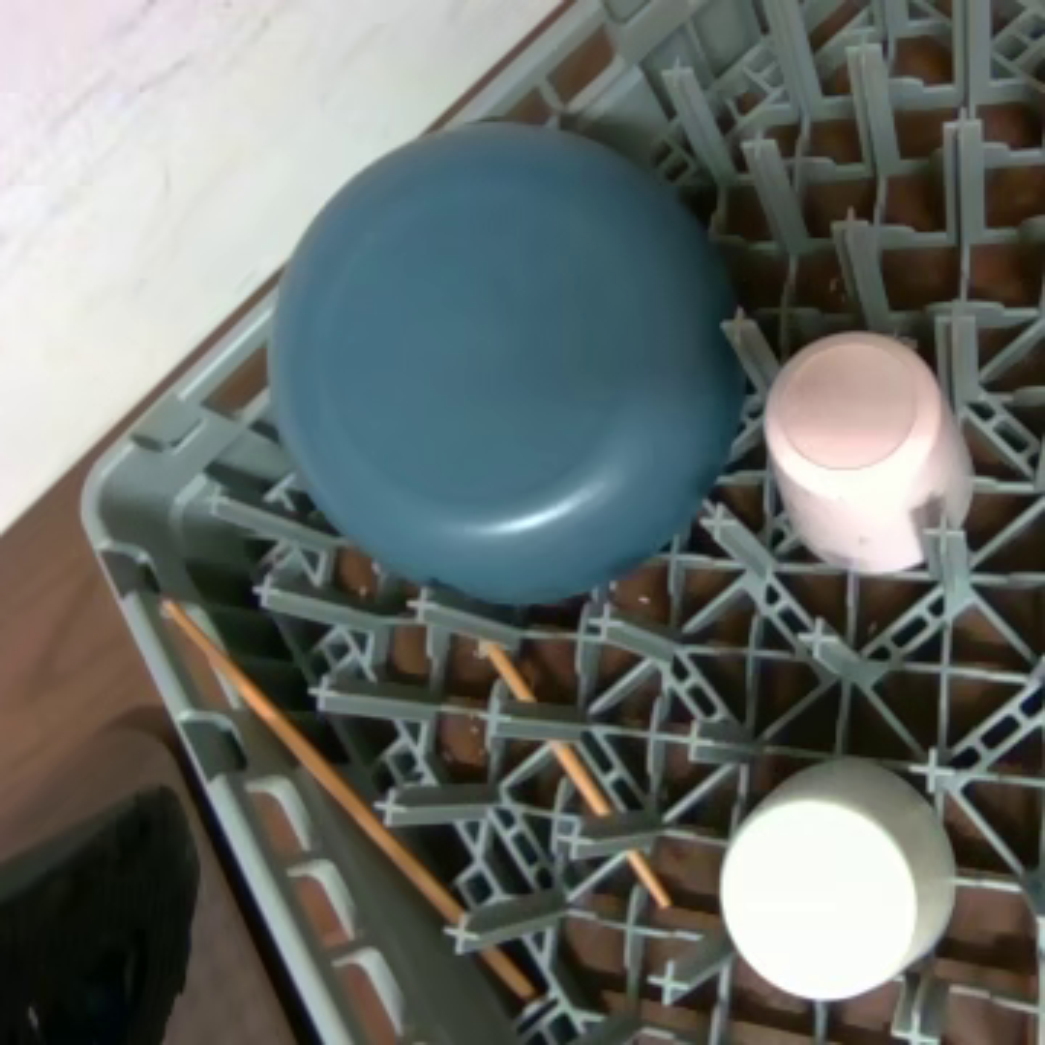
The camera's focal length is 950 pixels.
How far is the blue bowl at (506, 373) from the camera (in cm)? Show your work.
Actual size ~ 18.3 cm
Edge pixels: (506, 126), (506, 602)
Size in the image = 602 - 126 = 476 px
Depth = focal length * actual size / size in the image = 950 * 18.3 / 476 = 36.5 cm
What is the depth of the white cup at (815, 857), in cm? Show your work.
Actual size ~ 6.0 cm
Edge pixels: (767, 796), (903, 966)
Size in the image = sqrt((903 - 767)**2 + (966 - 796)**2) = 218 px
Depth = focal length * actual size / size in the image = 950 * 6.0 / 218 = 26.1 cm
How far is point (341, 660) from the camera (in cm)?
45.6
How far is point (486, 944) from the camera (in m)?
0.36
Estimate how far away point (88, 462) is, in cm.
57.0
